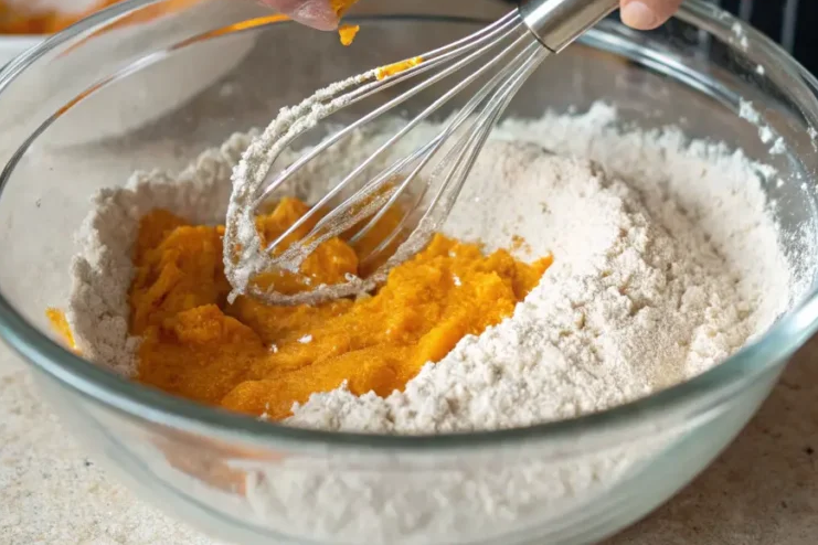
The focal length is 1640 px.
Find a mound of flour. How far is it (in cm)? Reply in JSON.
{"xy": [583, 314], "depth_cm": 43.8}
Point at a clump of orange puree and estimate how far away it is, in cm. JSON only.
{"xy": [306, 335], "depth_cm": 46.2}
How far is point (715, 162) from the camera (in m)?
0.517
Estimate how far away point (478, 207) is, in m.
0.511
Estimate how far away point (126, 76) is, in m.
0.509
